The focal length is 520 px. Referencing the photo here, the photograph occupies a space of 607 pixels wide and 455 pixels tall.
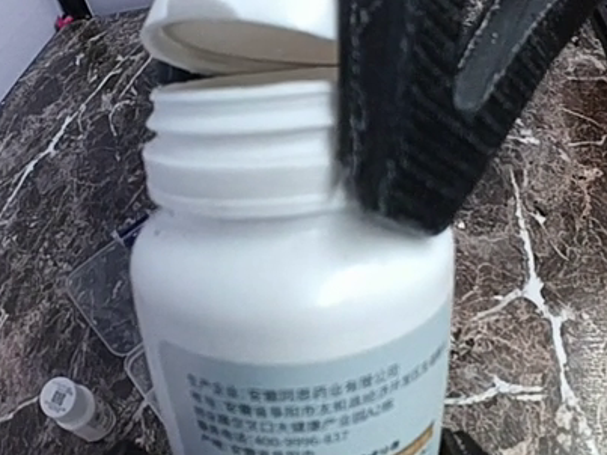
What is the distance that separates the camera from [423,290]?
2.42 inches

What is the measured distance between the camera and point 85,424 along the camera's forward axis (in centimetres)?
27.1

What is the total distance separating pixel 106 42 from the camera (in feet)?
1.99

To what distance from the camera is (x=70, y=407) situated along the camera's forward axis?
0.26 metres

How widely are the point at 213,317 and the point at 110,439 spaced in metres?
0.29

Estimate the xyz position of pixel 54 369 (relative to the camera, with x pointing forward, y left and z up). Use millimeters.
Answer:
(331, 176, -104)

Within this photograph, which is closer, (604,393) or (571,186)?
(604,393)

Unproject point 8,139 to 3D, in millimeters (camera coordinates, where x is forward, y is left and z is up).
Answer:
(519, 338, 97)

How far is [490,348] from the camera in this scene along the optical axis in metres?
0.29

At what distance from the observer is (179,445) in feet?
0.23

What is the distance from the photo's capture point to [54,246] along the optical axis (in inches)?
15.92

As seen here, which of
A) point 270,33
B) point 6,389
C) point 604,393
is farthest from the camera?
point 6,389

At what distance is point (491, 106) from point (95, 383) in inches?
13.00

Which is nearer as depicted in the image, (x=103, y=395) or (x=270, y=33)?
(x=270, y=33)

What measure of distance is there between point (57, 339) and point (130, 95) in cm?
28.3

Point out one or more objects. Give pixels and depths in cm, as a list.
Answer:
- white pill bottle (294, 338): 5.6 cm

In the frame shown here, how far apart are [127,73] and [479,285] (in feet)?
1.46

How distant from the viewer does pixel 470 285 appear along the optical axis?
0.32 metres
